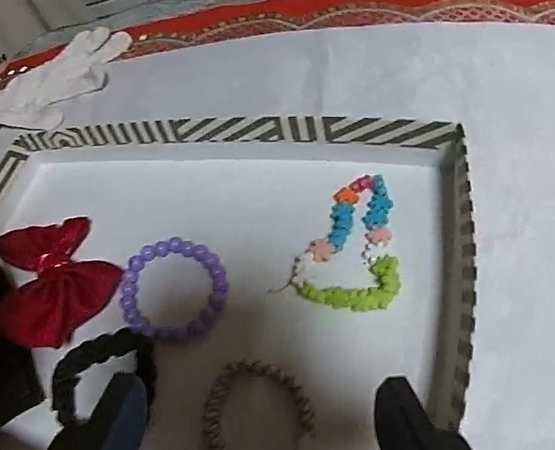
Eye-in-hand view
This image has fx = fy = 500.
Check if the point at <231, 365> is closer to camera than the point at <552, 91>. yes
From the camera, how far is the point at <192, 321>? 25.7 cm
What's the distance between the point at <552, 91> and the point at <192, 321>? 29.8 cm
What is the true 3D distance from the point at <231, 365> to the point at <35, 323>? 11.3 cm
